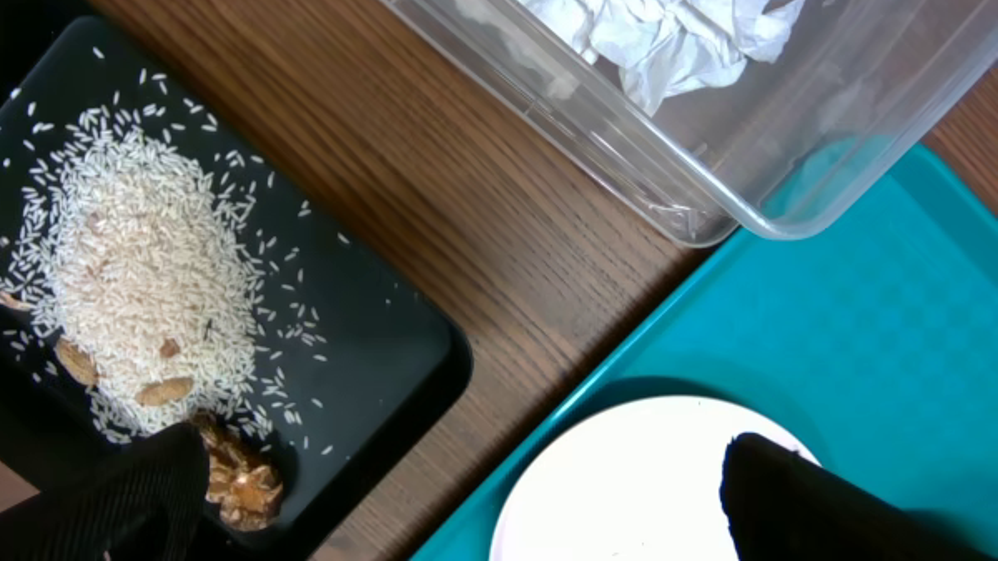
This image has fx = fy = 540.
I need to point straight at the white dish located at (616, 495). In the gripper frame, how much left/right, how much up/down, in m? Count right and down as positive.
[+0.081, +0.169]
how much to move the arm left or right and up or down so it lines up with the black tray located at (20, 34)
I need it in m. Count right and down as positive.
[-0.209, -0.058]
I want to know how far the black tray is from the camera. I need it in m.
0.251
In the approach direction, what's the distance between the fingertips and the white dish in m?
0.137
